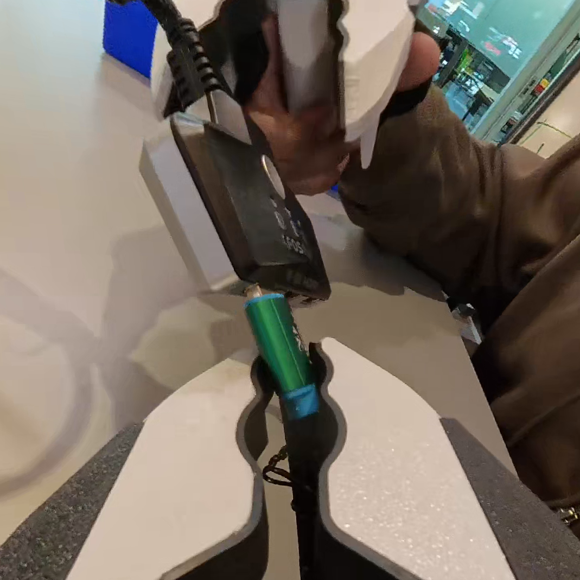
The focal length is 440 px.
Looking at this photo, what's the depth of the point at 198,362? 23.8 cm.
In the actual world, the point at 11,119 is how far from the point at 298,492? 32.5 cm.
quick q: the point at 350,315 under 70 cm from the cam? Yes.
